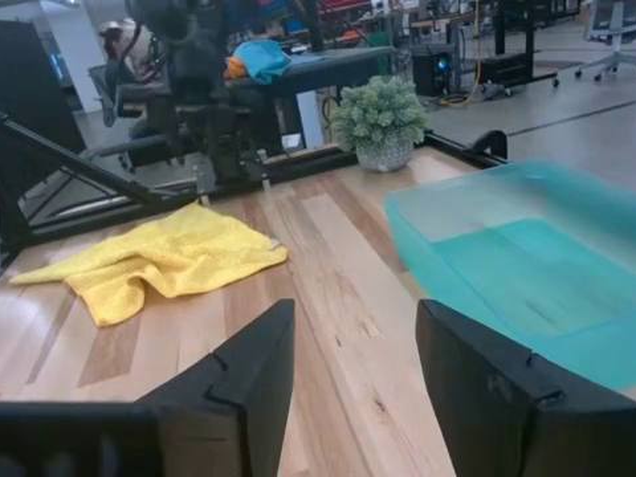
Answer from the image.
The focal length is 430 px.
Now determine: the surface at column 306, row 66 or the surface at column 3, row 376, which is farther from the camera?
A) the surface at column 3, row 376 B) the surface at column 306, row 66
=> B) the surface at column 306, row 66
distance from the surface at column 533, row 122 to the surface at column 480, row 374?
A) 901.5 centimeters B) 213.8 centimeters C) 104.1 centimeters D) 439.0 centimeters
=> D) 439.0 centimeters
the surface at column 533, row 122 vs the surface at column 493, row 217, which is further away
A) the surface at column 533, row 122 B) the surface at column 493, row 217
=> A) the surface at column 533, row 122
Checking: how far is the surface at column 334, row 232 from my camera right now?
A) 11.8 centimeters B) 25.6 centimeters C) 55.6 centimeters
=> C) 55.6 centimeters
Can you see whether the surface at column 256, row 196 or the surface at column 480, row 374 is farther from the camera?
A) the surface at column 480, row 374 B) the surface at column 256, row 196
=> B) the surface at column 256, row 196
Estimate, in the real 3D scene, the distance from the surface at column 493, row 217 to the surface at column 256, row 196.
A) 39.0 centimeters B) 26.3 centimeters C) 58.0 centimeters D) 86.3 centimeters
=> A) 39.0 centimeters
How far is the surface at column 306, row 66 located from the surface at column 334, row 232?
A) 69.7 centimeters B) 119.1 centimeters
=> A) 69.7 centimeters
